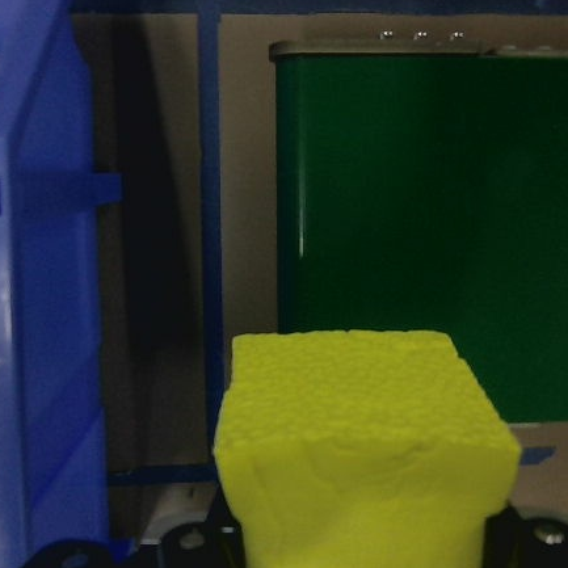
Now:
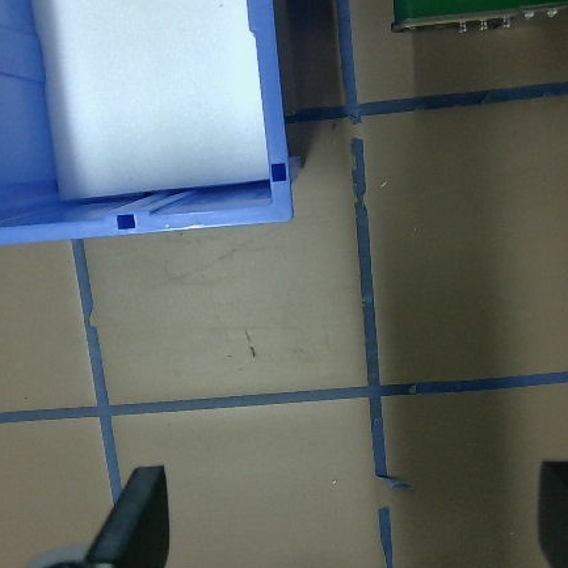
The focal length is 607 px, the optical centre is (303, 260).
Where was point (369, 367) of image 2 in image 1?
out of view
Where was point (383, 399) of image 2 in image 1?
out of view
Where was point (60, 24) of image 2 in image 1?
out of view
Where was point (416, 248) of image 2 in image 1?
out of view
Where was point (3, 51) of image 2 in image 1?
out of view
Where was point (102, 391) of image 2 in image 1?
out of view
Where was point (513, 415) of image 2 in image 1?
out of view
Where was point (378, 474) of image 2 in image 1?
out of view
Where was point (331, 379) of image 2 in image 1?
out of view
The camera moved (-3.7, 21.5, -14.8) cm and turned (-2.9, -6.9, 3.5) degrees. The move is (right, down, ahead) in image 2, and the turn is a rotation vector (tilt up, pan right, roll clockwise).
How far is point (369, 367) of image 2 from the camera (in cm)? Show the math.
Match in image 1: out of view, so can't triangulate
Depth by eye ≈ 52.5 cm
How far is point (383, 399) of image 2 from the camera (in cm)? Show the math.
Match in image 1: out of view, so can't triangulate
Depth by eye ≈ 53.0 cm
